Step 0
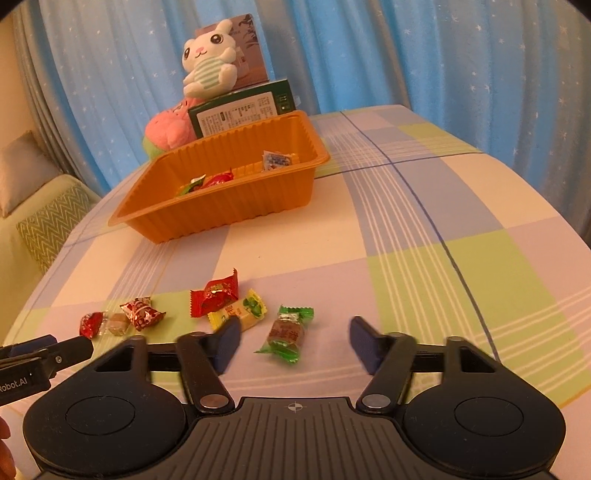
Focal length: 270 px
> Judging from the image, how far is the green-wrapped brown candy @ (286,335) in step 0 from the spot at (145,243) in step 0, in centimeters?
27.2 centimeters
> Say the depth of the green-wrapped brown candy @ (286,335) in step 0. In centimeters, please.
17.7 centimeters
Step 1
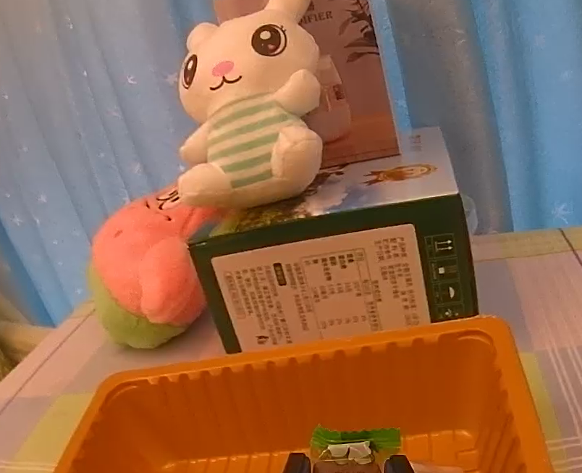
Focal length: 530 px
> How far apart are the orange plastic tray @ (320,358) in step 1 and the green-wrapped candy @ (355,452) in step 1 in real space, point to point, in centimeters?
18.7 centimeters
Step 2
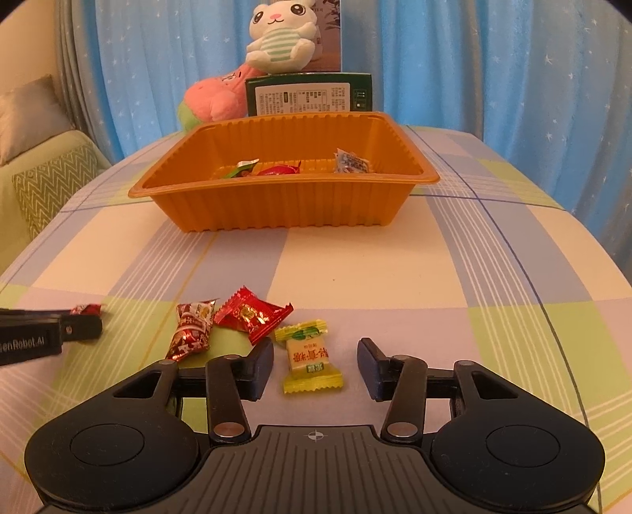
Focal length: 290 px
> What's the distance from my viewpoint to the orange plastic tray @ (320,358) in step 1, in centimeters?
31.5 centimeters
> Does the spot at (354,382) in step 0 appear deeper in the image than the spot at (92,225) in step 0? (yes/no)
no
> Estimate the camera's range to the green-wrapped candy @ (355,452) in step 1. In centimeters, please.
12.9 centimeters
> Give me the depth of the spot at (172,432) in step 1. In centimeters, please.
35.0 centimeters
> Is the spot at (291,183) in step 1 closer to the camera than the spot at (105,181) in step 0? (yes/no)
yes
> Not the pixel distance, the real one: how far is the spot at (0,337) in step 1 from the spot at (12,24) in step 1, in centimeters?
73.7 centimeters
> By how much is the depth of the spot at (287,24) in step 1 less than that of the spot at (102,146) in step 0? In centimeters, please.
64.9 centimeters
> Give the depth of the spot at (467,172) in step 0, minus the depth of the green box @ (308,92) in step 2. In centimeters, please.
-10.4 centimeters
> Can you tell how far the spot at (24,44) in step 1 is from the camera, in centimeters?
97.6 centimeters
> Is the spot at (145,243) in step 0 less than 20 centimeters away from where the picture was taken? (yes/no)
no
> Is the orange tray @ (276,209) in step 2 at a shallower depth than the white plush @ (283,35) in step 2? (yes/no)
yes
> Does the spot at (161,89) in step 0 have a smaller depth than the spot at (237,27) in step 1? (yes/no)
no
